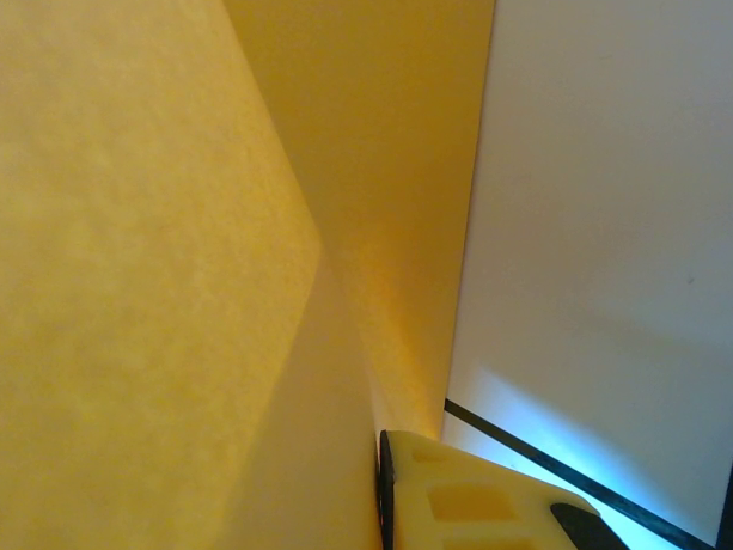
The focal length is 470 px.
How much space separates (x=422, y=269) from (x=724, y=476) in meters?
0.065

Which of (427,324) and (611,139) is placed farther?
(427,324)

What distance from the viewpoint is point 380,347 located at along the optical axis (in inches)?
4.40

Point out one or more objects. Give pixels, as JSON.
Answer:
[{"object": "paper", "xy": [140, 291]}]

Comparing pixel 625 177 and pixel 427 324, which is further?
pixel 427 324

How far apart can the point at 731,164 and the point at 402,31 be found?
0.189ft

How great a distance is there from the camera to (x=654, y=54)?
6.9 cm

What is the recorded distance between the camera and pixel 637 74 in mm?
71

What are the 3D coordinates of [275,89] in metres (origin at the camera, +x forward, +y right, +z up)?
(0.085, -0.016, 0.033)

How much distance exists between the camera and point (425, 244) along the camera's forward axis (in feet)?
0.350

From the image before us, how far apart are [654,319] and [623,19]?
4.7cm

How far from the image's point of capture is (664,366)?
0.077 metres

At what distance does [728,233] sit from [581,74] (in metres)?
0.034

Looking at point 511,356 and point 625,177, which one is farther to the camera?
point 511,356

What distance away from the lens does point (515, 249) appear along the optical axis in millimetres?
97

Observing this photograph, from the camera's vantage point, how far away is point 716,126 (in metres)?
0.065

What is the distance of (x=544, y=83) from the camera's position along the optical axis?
0.084m

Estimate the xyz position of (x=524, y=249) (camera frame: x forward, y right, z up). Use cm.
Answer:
(9.5, 3.2, 0.5)
